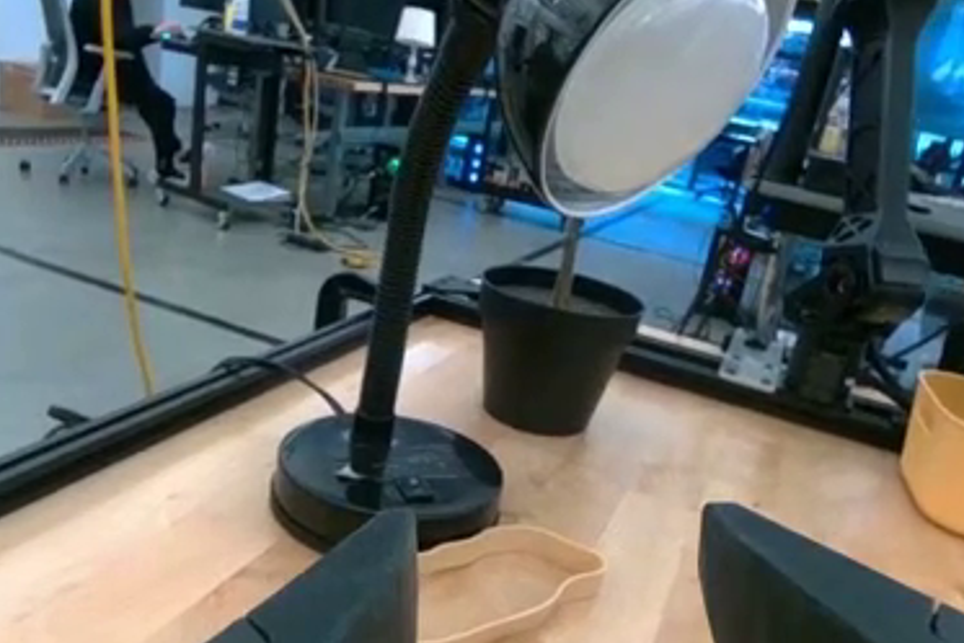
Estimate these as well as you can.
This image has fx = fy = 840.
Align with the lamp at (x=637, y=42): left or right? right
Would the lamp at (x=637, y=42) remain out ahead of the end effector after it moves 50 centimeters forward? Nope.
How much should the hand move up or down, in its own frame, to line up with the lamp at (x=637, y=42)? 6.8 centimeters up.
